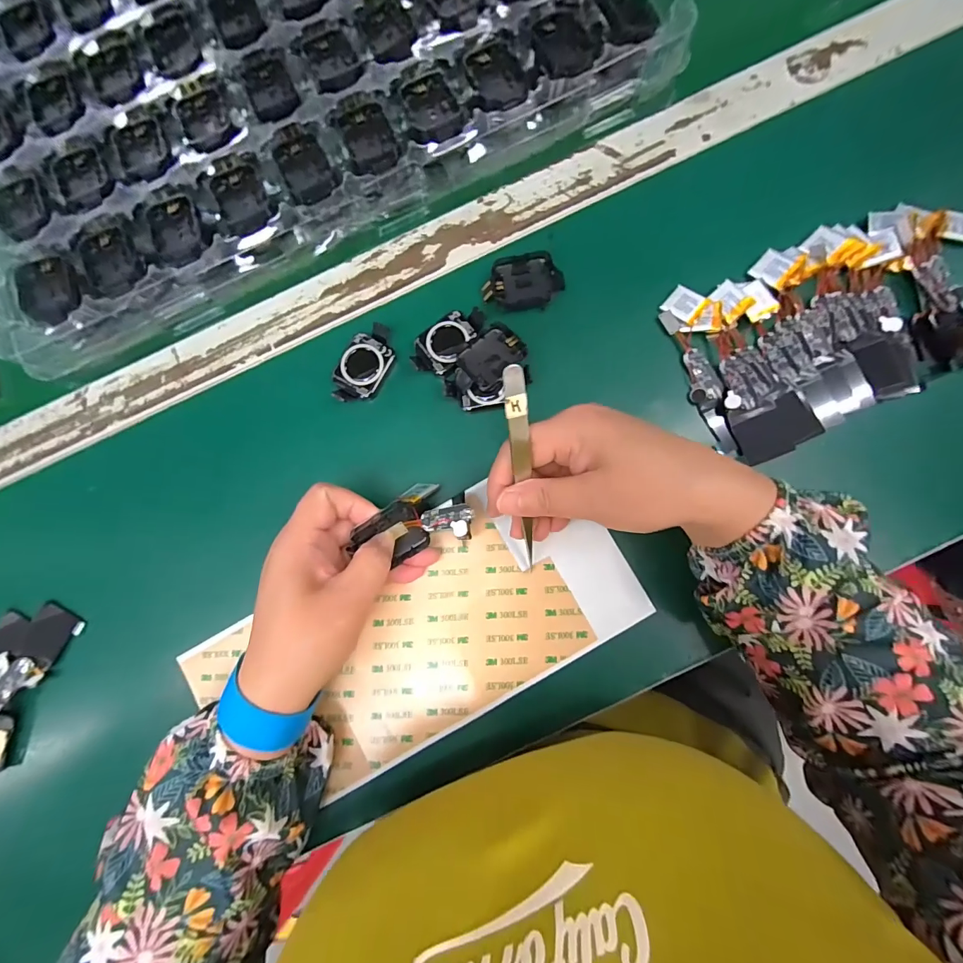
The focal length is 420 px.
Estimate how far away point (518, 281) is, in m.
0.278
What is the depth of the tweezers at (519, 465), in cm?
23.1
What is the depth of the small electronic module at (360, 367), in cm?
28.7
